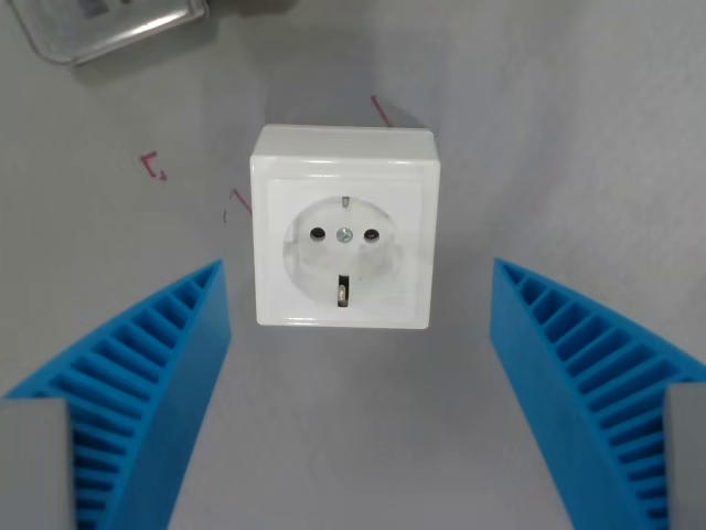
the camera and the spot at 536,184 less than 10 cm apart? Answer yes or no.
No.
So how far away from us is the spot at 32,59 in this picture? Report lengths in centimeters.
Roughly 23.9 cm.
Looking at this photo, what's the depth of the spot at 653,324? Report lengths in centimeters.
Roughly 28.5 cm.
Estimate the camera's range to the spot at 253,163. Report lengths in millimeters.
Roughly 207 mm.
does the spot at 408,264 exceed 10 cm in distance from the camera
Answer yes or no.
Yes.
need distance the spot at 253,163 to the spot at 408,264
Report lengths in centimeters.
Roughly 6.0 cm.
